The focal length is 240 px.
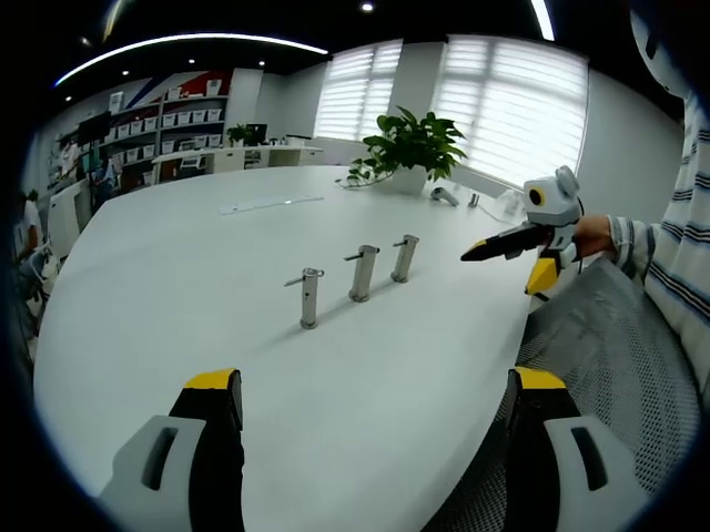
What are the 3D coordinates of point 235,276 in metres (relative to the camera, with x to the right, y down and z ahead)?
(-0.175, 0.007, 0.270)

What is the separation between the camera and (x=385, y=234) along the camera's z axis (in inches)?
18.79

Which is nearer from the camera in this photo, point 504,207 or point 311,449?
point 311,449

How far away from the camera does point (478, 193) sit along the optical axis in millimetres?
1606

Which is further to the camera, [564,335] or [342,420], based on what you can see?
[564,335]

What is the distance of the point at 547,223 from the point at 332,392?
1.064ft

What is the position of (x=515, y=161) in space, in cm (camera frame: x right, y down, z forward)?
(148.0, -112.0, 187.6)

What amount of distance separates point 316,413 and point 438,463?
0.331ft

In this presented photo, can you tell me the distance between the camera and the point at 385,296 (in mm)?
297

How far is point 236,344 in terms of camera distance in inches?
7.35

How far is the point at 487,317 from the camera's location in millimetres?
295

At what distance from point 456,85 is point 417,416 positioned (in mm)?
3043

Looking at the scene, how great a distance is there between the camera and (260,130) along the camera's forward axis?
9.562 ft

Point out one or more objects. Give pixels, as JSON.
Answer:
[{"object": "striped sleeve", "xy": [677, 243]}, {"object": "grey mesh seat", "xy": [588, 355]}]

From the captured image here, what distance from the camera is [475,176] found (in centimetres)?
215.1

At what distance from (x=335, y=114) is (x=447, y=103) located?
2029mm

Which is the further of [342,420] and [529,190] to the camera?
[529,190]

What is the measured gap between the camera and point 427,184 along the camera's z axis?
1.31 meters
